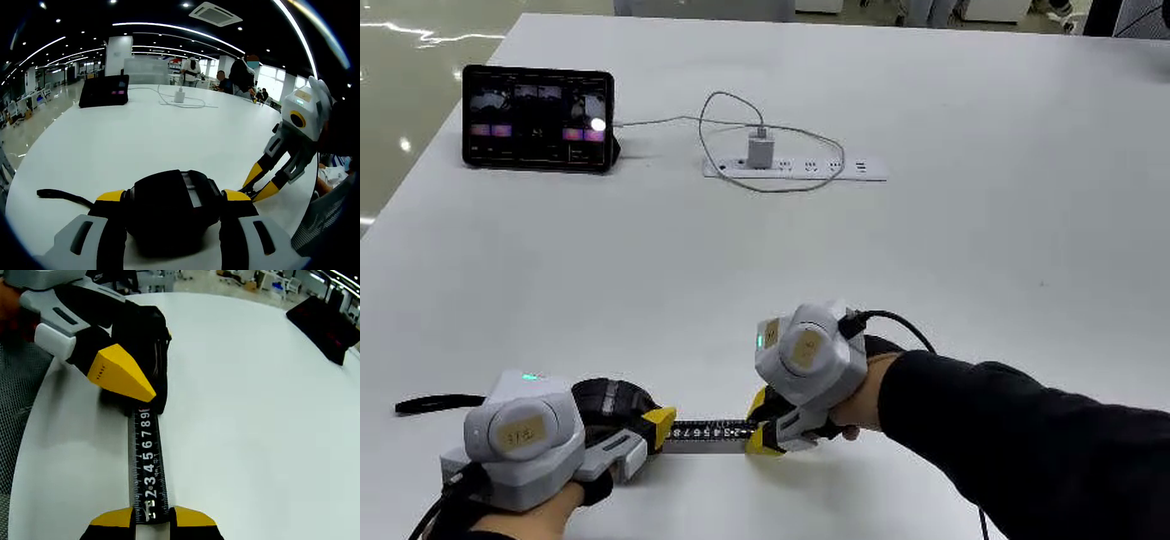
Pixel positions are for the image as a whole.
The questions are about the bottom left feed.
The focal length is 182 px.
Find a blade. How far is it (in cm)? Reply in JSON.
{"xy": [147, 460], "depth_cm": 13.2}
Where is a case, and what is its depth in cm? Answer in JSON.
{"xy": [143, 354], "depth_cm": 14.4}
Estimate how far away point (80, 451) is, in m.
0.16
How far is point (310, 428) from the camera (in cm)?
16.4
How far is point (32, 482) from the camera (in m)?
0.14
